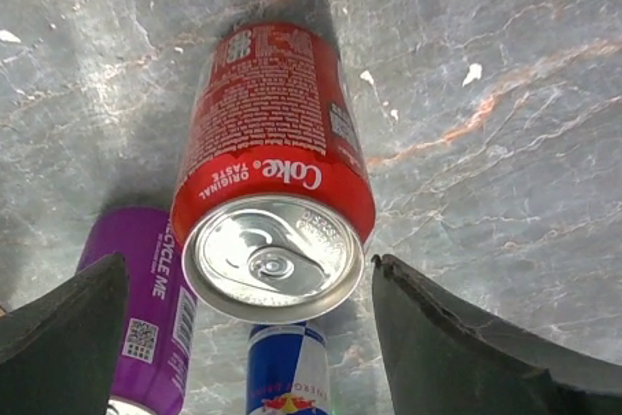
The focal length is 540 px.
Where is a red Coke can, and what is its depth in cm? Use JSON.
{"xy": [272, 216], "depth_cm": 14.9}
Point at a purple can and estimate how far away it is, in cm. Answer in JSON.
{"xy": [147, 399], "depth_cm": 21.9}
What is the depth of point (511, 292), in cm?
33.8
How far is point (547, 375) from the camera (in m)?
0.07
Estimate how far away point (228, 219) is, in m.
0.15
